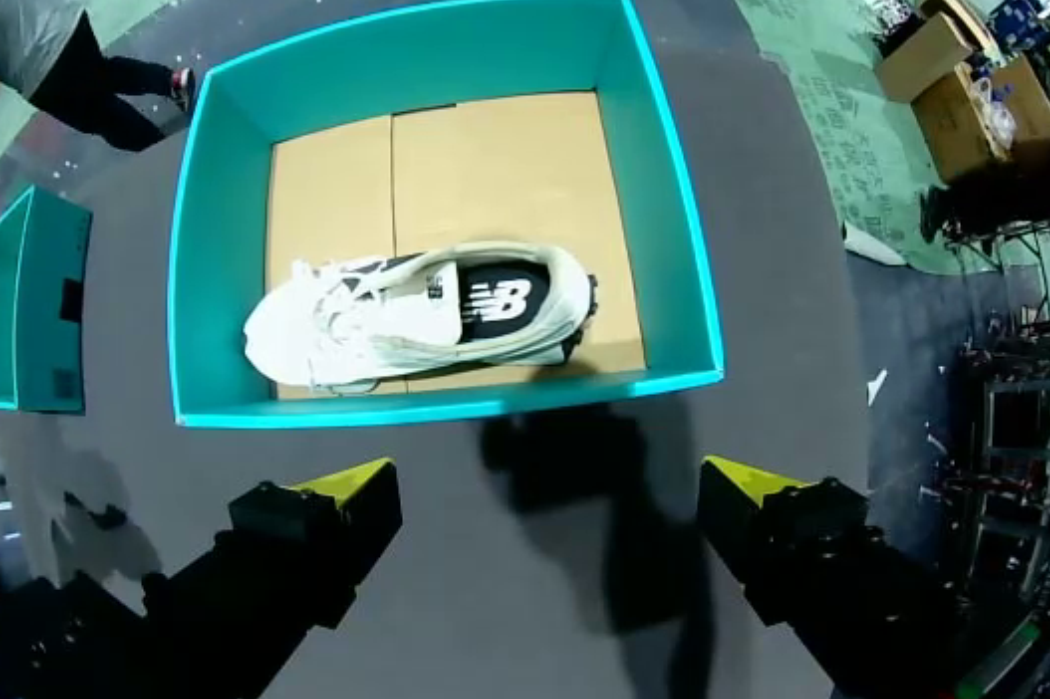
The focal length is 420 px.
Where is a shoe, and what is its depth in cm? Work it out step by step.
Location: (419, 315)
Opposite edges: (413, 255), (428, 374)
Size in pixels = √((428 - 413)² + (374 - 255)²) = 120 px
Physical size ≈ 8.0 cm
Depth = focal length × physical size / size in pixels = 420 × 8.0 / 120 = 28.0 cm
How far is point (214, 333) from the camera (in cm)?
26.3
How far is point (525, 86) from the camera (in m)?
0.37
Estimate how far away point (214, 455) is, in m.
0.33
